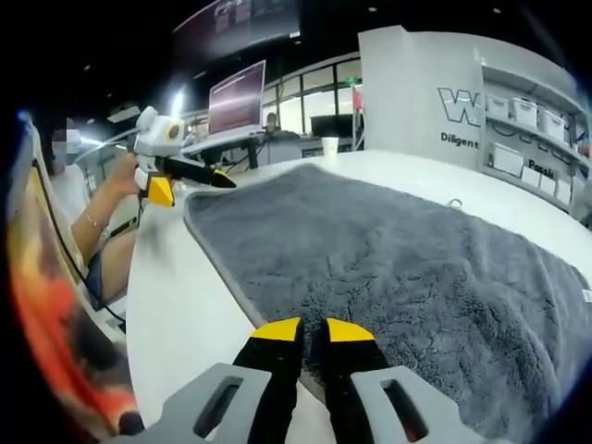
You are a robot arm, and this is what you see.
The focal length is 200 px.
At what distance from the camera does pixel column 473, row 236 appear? Approximately 18.8 cm
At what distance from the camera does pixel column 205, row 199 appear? Approximately 35.2 cm
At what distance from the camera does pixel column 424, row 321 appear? Approximately 11.1 cm
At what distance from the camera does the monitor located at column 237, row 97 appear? Approximately 52.1 cm
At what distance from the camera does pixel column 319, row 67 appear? Approximately 304.1 cm
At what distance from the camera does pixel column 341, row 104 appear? Approximately 320.1 cm
